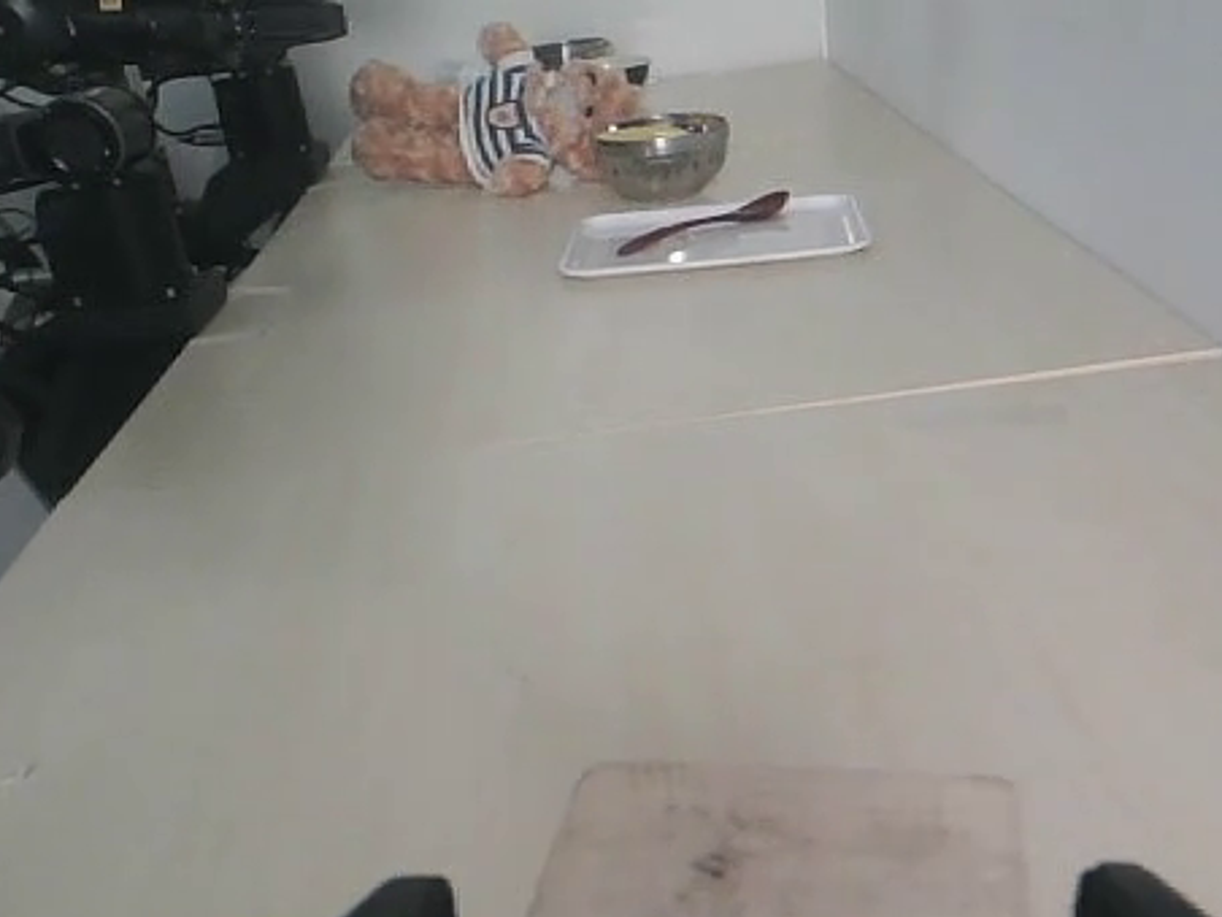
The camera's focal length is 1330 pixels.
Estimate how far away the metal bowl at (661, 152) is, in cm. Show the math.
True size ≈ 13.6 cm
Edge pixels: (596, 156), (725, 156)
Size in pixels = 725 - 596 = 129 px
Depth = focal length * true size / size in pixels = 1330 * 13.6 / 129 = 140.2 cm
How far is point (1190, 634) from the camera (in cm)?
57.1
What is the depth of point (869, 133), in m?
1.577
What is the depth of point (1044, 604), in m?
0.602
